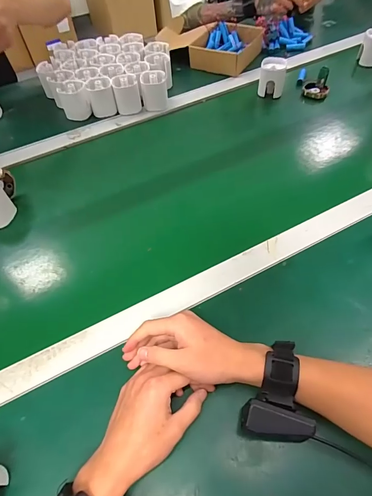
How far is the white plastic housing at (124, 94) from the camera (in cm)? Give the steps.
Endpoints: (122, 74), (131, 115)
Actual span ~ 9.3 cm
Span in the image = sqrt((131 - 122)**2 + (115 - 74)**2) = 42 px
Focal length ~ 320 px
Depth = focal length * actual span / span in the image = 320 * 9.3 / 42 = 70.9 cm
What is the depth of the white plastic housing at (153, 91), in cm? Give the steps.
Endpoints: (152, 70), (156, 112)
Actual span ~ 9.3 cm
Span in the image = sqrt((156 - 152)**2 + (112 - 70)**2) = 42 px
Depth = focal length * actual span / span in the image = 320 * 9.3 / 42 = 70.9 cm
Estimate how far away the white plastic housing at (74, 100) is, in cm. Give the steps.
Endpoints: (67, 80), (81, 121)
Actual span ~ 9.6 cm
Span in the image = sqrt((81 - 67)**2 + (121 - 80)**2) = 43 px
Depth = focal length * actual span / span in the image = 320 * 9.6 / 43 = 71.4 cm
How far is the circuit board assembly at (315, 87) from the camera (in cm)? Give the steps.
Endpoints: (322, 66), (322, 100)
Actual span ~ 7.6 cm
Span in the image = 100 - 66 = 34 px
Depth = focal length * actual span / span in the image = 320 * 7.6 / 34 = 71.5 cm
